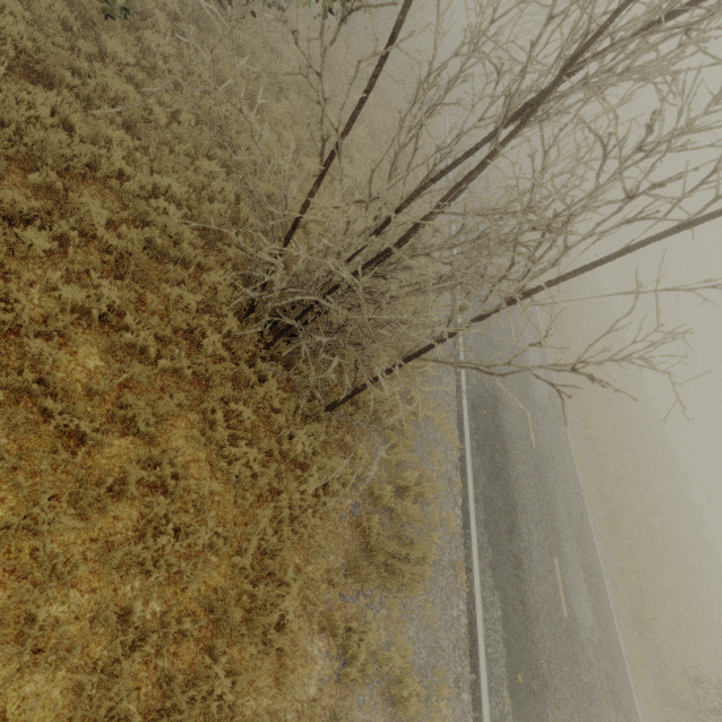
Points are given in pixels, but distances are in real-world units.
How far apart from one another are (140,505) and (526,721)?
8.29 m

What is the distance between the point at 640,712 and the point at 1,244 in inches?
707

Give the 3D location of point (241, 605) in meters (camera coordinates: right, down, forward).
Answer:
(-1.64, 3.36, 5.59)

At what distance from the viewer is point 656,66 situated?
14.5 feet

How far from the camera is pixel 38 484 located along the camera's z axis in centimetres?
458

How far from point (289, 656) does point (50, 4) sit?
38.4ft

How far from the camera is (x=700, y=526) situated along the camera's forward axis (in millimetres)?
28153

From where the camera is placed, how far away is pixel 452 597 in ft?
27.5

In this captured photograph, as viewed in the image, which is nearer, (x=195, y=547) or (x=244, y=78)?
(x=195, y=547)

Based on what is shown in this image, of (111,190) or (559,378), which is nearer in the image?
(111,190)

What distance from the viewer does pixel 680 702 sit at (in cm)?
1308

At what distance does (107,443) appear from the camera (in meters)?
5.15

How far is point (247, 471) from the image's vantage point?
20.4 feet

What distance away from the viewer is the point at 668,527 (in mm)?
20830

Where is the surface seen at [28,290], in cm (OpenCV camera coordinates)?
(-443, -93, 544)

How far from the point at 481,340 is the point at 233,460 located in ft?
35.5

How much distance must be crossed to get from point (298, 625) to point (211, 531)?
71.4 inches

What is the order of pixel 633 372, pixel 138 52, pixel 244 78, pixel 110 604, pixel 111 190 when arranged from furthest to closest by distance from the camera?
pixel 633 372 → pixel 244 78 → pixel 138 52 → pixel 111 190 → pixel 110 604

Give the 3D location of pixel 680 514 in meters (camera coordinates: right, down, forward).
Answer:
(18.45, 8.95, 25.00)

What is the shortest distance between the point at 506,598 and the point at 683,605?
1356 cm

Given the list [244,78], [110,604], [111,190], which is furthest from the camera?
[244,78]

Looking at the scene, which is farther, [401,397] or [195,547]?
[401,397]

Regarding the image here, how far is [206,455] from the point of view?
6203 millimetres
